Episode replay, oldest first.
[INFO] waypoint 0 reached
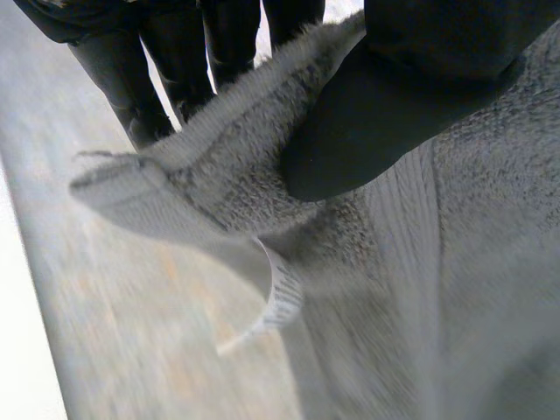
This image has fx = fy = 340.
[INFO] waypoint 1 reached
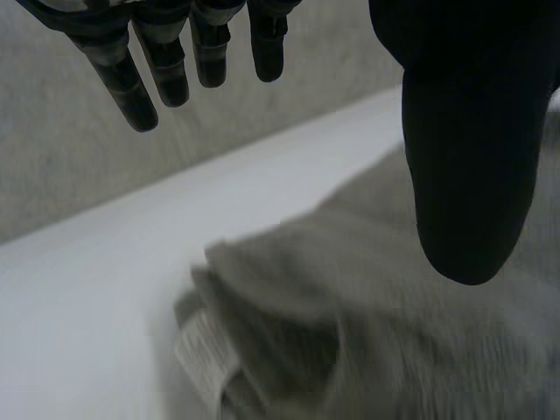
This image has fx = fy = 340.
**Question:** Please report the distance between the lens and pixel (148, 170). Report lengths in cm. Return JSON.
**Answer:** {"result_cm": 63.5}

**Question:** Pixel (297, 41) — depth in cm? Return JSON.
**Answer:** {"result_cm": 70.9}

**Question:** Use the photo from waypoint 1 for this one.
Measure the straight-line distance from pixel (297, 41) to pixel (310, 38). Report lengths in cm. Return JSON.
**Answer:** {"result_cm": 3.2}

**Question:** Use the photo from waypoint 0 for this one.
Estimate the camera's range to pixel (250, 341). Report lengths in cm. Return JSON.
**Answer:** {"result_cm": 55.0}

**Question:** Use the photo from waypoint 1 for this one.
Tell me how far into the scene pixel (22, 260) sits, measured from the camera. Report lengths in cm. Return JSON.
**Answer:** {"result_cm": 47.6}

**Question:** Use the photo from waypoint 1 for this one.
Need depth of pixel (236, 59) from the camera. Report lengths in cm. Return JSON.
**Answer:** {"result_cm": 66.1}

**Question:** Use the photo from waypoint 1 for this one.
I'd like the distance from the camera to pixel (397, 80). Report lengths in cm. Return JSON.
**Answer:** {"result_cm": 85.9}

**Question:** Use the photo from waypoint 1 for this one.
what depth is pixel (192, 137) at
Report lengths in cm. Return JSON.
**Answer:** {"result_cm": 65.8}

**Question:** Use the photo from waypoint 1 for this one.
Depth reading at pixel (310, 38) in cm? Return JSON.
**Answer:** {"result_cm": 72.0}

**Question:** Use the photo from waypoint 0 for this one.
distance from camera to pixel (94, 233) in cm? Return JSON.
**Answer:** {"result_cm": 62.3}

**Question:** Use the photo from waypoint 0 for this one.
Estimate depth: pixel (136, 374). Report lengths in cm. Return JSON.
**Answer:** {"result_cm": 54.1}

